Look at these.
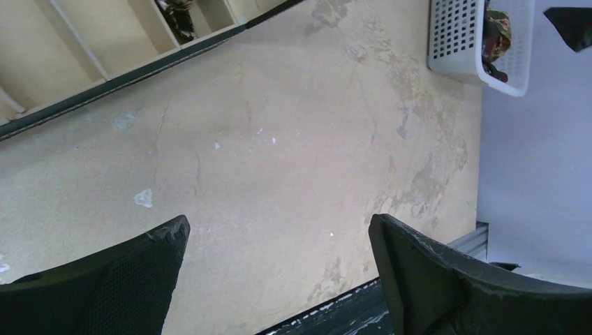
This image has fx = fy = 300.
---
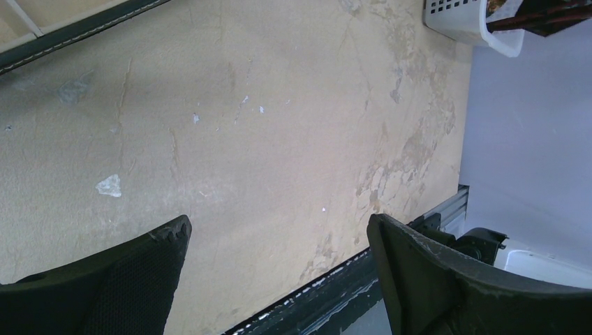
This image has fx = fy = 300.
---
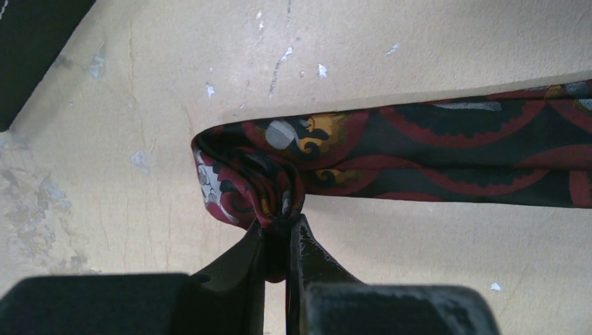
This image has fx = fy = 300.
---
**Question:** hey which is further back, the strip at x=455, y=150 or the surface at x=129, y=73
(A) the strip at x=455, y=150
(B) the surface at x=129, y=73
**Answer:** B

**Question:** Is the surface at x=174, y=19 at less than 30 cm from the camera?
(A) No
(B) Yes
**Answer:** B

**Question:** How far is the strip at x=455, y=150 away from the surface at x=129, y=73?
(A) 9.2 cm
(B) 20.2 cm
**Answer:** B

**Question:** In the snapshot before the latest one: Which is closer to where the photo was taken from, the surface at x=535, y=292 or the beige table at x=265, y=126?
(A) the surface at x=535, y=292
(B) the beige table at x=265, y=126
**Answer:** A

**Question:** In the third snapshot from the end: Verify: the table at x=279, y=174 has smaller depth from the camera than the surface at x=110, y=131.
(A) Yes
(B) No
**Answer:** B

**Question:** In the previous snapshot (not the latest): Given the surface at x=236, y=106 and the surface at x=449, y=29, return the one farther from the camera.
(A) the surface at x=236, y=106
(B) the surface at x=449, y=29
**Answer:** B

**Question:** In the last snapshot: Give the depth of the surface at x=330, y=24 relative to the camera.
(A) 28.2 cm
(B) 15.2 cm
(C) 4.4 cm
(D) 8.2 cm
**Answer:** B

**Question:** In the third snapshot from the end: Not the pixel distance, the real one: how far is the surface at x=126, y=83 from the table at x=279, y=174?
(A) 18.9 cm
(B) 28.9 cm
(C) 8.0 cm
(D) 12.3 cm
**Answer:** A

